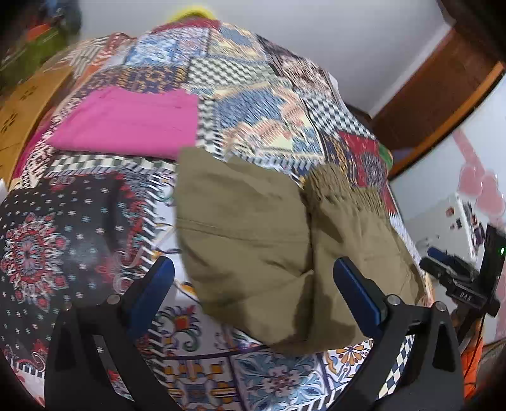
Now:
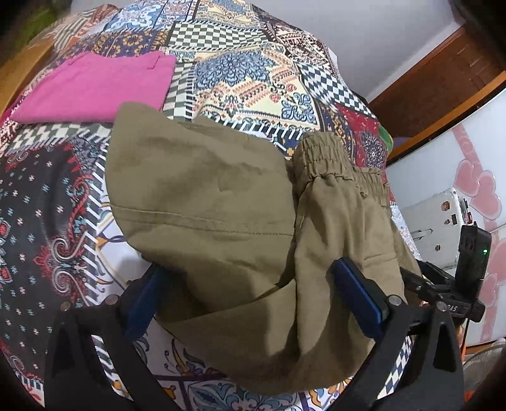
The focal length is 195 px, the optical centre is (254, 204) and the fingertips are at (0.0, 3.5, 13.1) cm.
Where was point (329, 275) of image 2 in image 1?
[333, 272]
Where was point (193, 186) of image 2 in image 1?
[236, 209]
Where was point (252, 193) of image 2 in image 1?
[277, 213]
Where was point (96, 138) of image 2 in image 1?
[142, 170]
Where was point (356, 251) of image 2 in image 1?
[357, 250]
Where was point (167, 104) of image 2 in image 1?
[198, 141]
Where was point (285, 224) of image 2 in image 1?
[302, 235]
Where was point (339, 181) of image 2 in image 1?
[339, 200]
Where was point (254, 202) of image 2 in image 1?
[279, 219]
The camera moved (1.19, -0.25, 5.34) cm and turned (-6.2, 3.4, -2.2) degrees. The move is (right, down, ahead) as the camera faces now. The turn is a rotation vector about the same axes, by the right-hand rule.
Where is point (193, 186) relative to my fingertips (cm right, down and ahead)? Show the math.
Same point in image 1: (236, 209)
Lens distortion: too large to triangulate
Depth ≈ 11.1 cm
Right of the camera = (x - centre x) · depth / focal length = (193 - 254) · 11.1 / 195 = -3.5 cm
Down from the camera = (y - centre y) · depth / focal length = (186 - 204) · 11.1 / 195 = -1.0 cm
Offset = (right, down, depth) - fingertips = (-3.5, -1.0, 11.1) - (0.0, 3.5, 13.1) = (-3.5, -4.5, -2.0) cm
Between the fingers? no
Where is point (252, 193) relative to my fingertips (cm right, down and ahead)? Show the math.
Same point in image 1: (277, 213)
Lens distortion: small
With the camera's turn undone = (277, 213) rotated by (6.2, -3.4, 2.2) degrees = (265, 193)
Disparity in x = 265 - 252 = 13 px
Pixels from centre = 265 - 254 = 11 px
Depth = (focal length · move right - pixels from centre · move ahead) / disparity = (195 · 1.19 - 11 · 5.34) / 13 = (232.05 - 58.74) / 13 = 173.31 / 13 = 13.3 cm
Right of the camera = (x - centre x) · depth / focal length = (252 - 254) · 13.3 / 195 = -0.1 cm
Down from the camera = (y - centre y) · depth / focal length = (193 - 204) · 13.3 / 195 = -0.8 cm
Offset = (right, down, depth) - fingertips = (-0.1, -0.8, 13.3) - (0.0, 3.5, 13.1) = (-0.1, -4.3, 0.2) cm
Between the fingers? no
